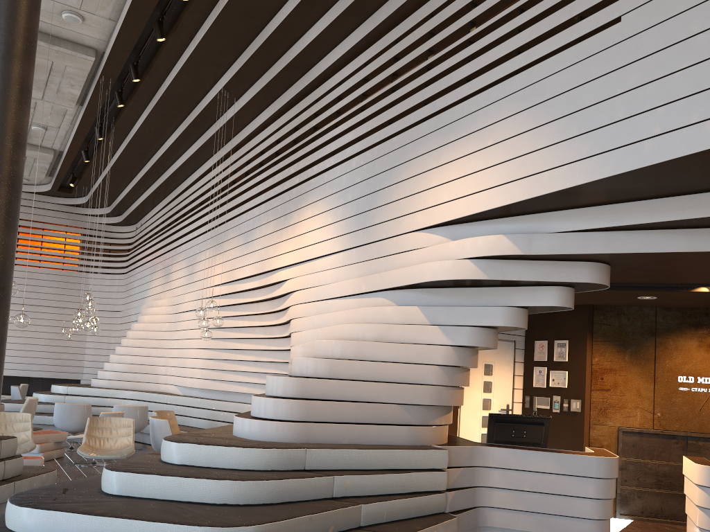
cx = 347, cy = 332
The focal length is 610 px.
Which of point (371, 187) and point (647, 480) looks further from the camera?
point (647, 480)

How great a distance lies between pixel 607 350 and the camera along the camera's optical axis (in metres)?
7.43

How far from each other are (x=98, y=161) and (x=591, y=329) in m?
11.3

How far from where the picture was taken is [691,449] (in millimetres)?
7105

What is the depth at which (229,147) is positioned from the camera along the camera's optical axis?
1055 cm

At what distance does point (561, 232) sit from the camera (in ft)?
15.8

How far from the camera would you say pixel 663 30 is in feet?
12.4

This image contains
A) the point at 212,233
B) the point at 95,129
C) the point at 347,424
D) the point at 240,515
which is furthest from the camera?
the point at 95,129

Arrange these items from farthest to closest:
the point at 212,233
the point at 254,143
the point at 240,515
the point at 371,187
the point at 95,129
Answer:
the point at 95,129
the point at 212,233
the point at 254,143
the point at 371,187
the point at 240,515

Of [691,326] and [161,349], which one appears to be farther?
[161,349]

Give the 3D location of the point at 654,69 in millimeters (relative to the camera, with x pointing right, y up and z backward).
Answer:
(1905, 1630, -3793)

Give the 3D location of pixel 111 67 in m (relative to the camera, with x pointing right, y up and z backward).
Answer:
(-3.62, 4.05, -9.35)

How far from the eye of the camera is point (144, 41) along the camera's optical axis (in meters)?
8.77

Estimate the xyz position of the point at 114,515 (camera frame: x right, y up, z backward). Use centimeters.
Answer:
(-141, -111, -368)

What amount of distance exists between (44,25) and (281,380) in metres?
6.96

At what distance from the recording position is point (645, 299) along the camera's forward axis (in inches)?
268

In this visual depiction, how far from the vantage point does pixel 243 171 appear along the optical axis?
10019 millimetres

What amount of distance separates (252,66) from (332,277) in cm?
344

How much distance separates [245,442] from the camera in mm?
4730

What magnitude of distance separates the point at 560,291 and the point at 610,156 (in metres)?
1.37

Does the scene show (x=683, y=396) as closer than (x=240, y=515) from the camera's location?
No

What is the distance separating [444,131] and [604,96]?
168cm

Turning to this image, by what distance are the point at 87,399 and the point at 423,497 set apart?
942cm
